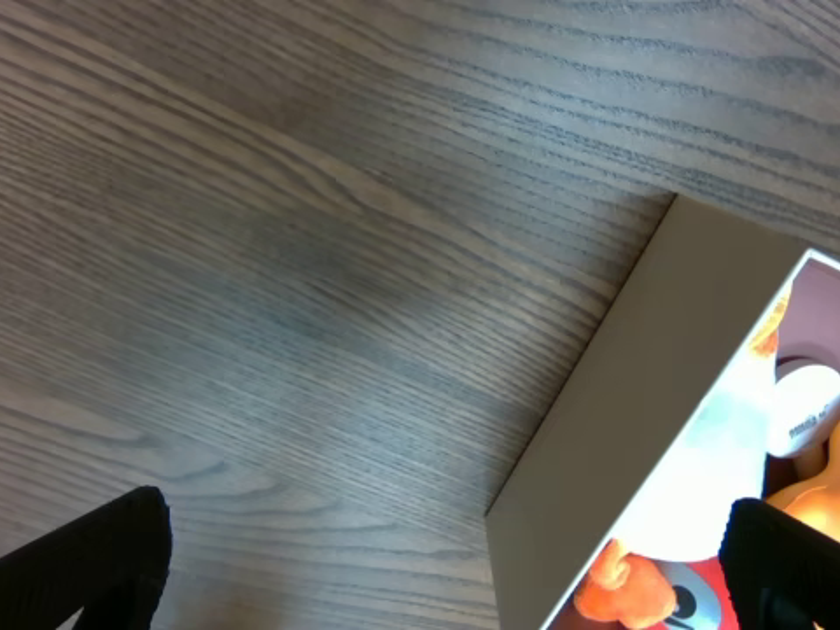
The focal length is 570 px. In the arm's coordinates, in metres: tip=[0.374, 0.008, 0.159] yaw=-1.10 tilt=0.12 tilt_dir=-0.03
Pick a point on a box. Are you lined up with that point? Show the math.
Box: pixel (718, 268)
Going straight down, the gripper lands at: (427, 262)
Offset right in the picture ~ 0.098 m
Offset up in the picture ~ 0.015 m
Picture right, in the arm's axes = (cos(yaw), sin(yaw)) = (cos(-1.10), sin(-1.10)) = (0.454, -0.891)
Picture up, in the arm's axes = (-sin(yaw), cos(yaw)) = (0.891, 0.454)
Move = offset right * picture right + offset up * picture up = 0.098 * (0.454, -0.891) + 0.015 * (0.891, 0.454) = (0.058, -0.081) m
Target = tip + move = (0.374, 0.008) + (0.058, -0.081) = (0.432, -0.073) m
Length of the move = sqrt(0.058**2 + (-0.081)**2) = 0.100 m
Lined up (within 0.02 m)? 0.100 >= 0.02, so no
